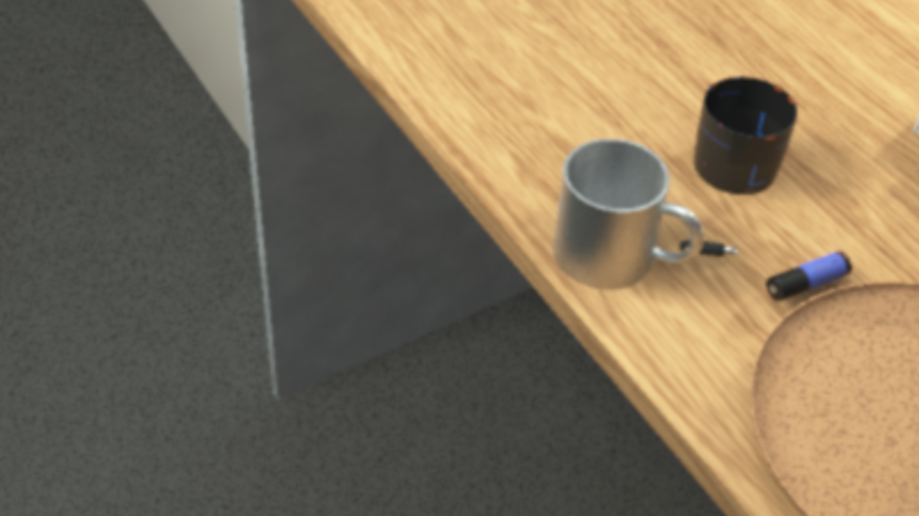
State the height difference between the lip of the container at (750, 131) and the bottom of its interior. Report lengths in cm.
6.9
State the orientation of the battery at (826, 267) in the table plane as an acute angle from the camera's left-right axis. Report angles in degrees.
27
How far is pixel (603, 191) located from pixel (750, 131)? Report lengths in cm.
17.8
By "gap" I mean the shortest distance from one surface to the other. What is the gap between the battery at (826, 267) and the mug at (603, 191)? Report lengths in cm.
6.4
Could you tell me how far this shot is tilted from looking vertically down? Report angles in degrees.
42
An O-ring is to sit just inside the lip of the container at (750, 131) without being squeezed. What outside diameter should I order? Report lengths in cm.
7.7
